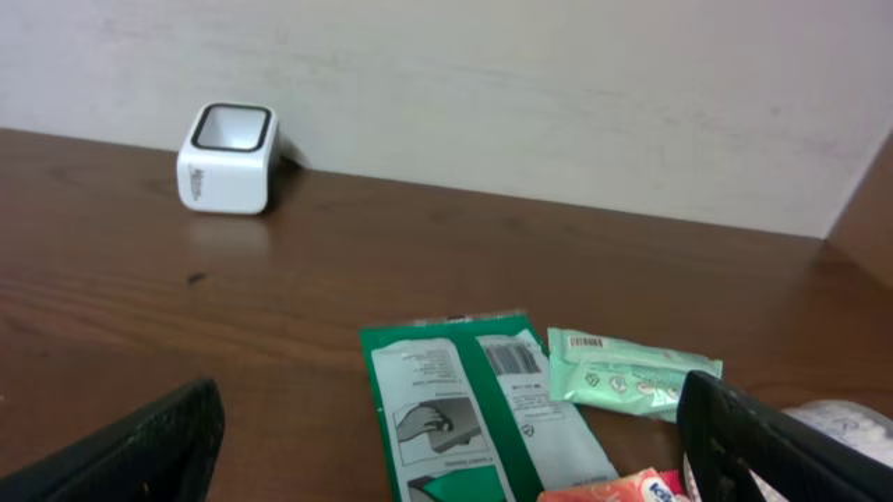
Is the pale green wipes packet near x=618, y=375 leftwards compared to the claw? True or false?

False.

Measure how far the green pack near x=484, y=444 is from the gripper's fingertips. Report lengths in metres. Tell me briefly.

The green pack near x=484, y=444 is located 0.189 m from the end effector's fingertips.

If the gripper moves 0.073 m in the direction it points, is it still short of the pale green wipes packet near x=618, y=375, or not? True or false?

True.

